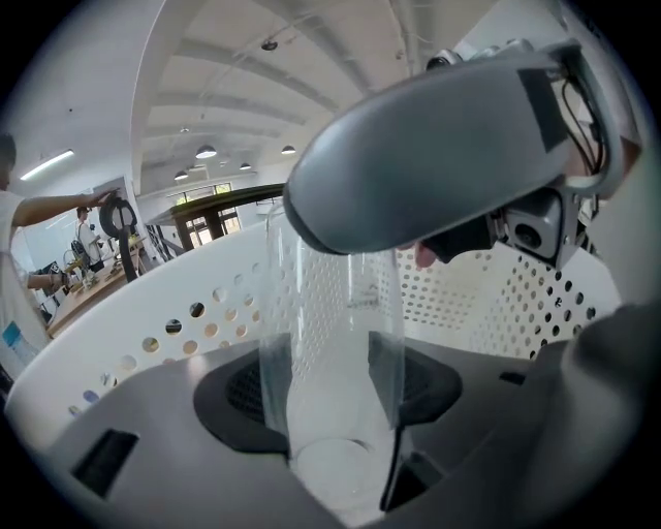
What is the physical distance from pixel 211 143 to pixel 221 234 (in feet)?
20.988

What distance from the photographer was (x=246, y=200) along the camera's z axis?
743 mm

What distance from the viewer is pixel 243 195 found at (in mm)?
709

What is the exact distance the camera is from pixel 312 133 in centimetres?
505.4

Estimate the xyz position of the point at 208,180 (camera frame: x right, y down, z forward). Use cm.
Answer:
(-515.5, -346.5, 525.3)

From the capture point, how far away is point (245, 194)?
2.356 ft

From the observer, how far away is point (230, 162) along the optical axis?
554.6 cm

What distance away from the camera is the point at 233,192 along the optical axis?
2.223ft

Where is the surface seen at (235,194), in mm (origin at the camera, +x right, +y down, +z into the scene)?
(-461, -331, 677)

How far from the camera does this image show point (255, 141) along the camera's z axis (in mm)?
5192

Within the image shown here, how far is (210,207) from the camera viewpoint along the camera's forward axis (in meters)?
0.575

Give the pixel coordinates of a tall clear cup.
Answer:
(332, 301)
